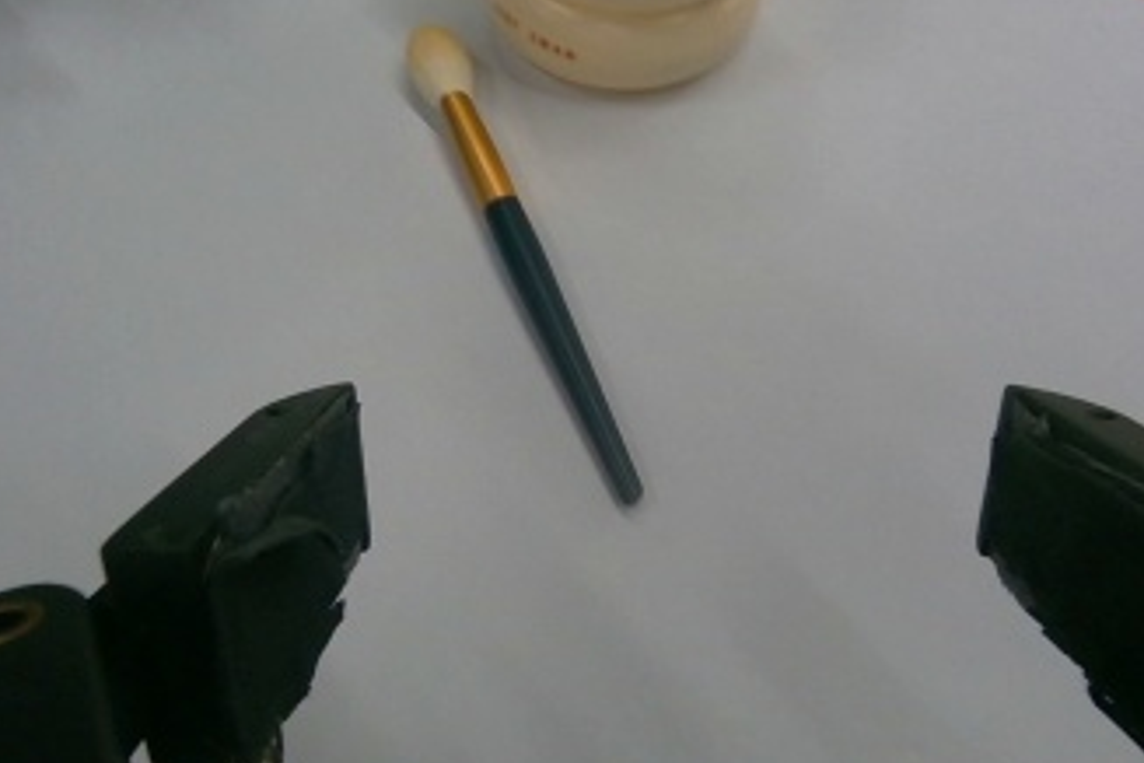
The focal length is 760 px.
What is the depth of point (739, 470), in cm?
21.3
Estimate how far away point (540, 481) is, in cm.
20.9
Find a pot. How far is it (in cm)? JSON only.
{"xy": [620, 33], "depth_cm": 24.4}
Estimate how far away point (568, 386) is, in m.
0.22
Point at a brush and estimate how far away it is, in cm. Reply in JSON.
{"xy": [530, 264], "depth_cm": 22.9}
